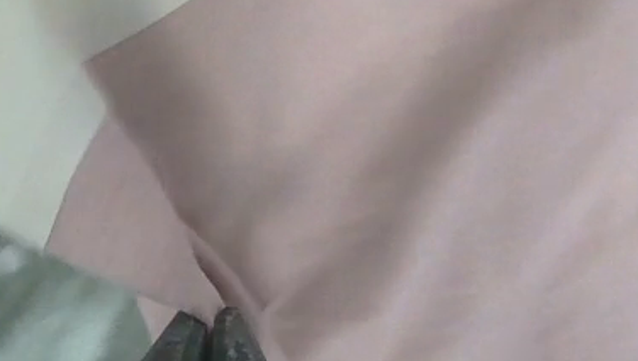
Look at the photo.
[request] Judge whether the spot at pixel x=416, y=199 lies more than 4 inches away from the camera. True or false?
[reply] true
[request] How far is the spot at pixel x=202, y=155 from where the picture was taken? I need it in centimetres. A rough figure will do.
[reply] approx. 17 centimetres
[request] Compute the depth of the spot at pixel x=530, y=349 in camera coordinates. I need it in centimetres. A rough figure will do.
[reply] approx. 21 centimetres
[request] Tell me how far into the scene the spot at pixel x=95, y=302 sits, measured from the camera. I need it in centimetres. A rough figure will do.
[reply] approx. 17 centimetres
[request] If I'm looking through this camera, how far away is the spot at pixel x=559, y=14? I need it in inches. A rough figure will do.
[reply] approx. 8 inches
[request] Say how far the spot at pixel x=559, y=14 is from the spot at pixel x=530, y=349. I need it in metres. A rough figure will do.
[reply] approx. 0.09 metres
